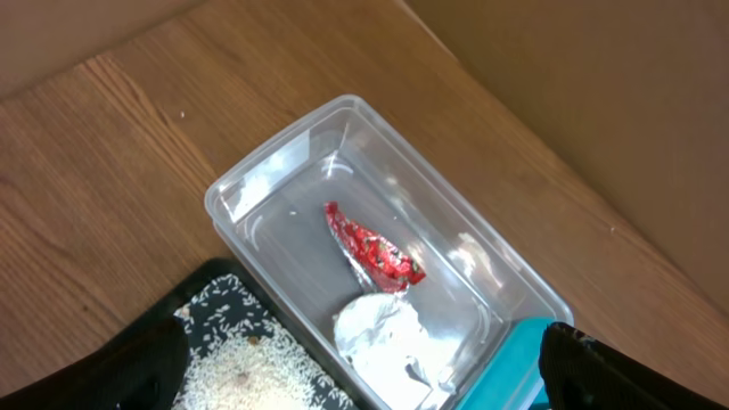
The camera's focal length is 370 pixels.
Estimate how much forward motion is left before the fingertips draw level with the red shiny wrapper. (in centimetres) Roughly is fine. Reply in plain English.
Around 26 cm forward.

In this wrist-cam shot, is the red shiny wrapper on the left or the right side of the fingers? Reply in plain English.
Confirmed: right.

